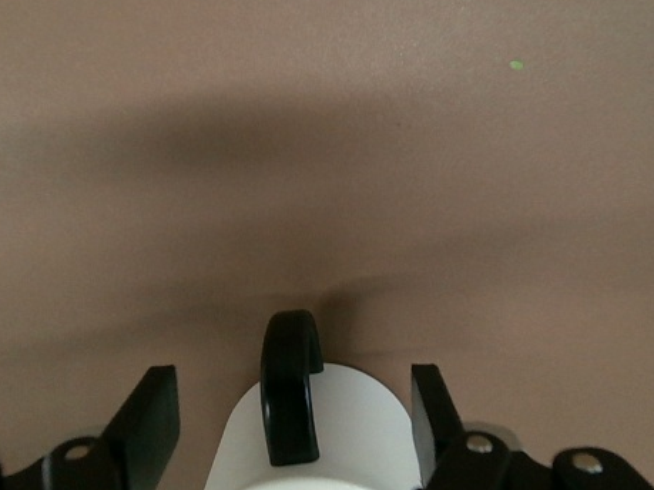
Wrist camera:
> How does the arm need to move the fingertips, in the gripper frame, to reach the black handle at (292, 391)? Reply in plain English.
Along the gripper's own axes, the black handle at (292, 391) is offset from the fingertips by 0.0 inches left, 0.3 inches down and 0.5 inches forward.
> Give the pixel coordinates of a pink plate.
I can't see the pink plate here.
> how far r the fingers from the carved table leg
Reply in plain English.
The camera can't see the carved table leg from here.
